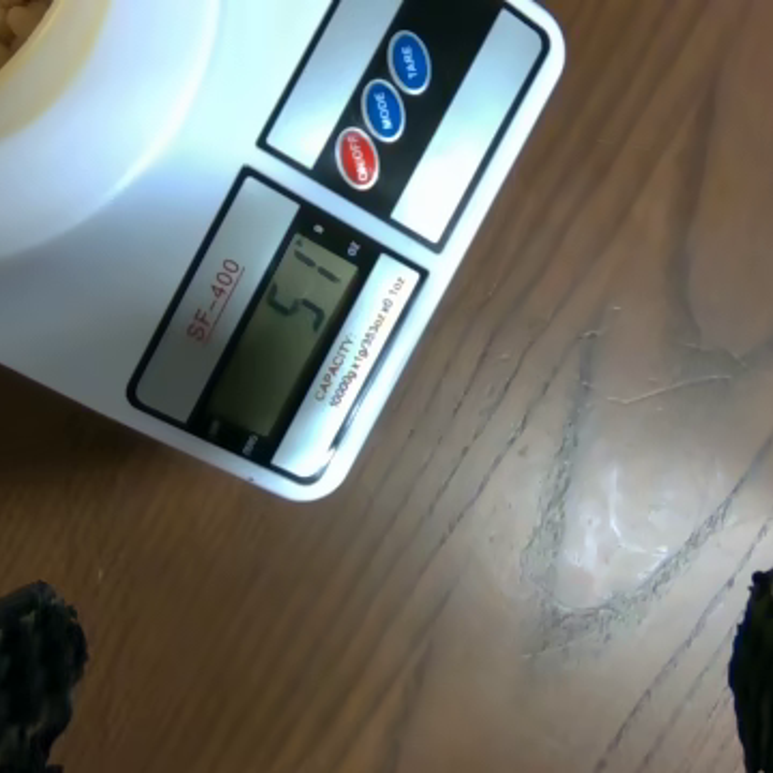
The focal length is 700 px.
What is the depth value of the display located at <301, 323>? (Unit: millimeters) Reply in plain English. From where the picture was taken, the display located at <301, 323> is about 186 mm away.
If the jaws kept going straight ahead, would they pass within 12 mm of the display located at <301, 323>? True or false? false
